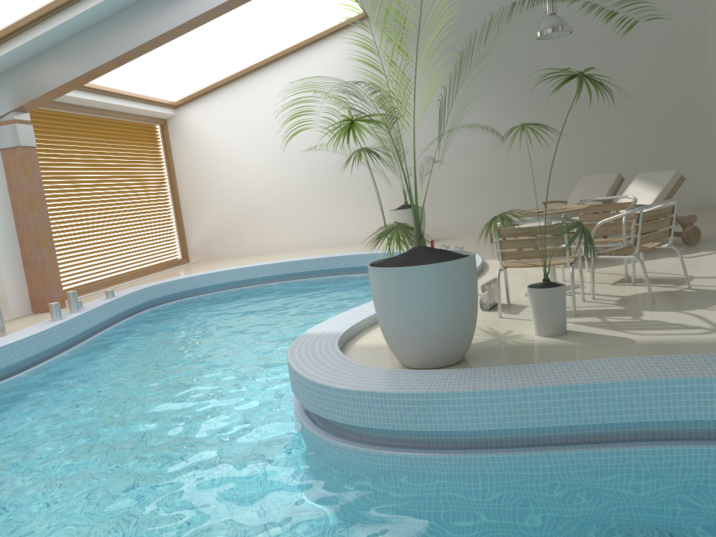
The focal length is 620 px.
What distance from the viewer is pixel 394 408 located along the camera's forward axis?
124 inches

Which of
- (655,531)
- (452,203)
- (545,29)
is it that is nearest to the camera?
(655,531)

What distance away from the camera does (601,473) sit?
8.96 ft

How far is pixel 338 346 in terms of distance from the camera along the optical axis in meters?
4.21

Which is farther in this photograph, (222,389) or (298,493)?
(222,389)

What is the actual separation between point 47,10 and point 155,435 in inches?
220

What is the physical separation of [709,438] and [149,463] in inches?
114

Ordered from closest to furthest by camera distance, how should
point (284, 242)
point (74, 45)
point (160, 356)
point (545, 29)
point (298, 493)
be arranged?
point (298, 493) < point (160, 356) < point (74, 45) < point (545, 29) < point (284, 242)

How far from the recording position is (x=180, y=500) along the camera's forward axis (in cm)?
298

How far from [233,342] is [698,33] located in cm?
958

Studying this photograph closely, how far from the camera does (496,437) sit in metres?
3.13

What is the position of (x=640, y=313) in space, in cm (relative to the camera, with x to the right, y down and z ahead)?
(198, 32, 435)

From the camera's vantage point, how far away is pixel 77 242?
33.1ft

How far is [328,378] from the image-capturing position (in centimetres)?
350

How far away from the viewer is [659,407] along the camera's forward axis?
288 cm

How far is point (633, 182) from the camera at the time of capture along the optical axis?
7595 mm

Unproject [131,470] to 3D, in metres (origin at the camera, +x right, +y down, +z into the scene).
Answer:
(-1.25, 1.11, 3.41)

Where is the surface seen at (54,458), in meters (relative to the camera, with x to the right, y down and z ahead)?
(-1.83, 1.14, 3.74)

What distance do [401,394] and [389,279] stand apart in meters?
0.72

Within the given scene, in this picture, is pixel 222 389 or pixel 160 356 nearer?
pixel 222 389

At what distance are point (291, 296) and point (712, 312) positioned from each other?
555cm

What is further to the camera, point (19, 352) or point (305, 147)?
point (305, 147)

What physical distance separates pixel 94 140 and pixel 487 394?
9.75 meters
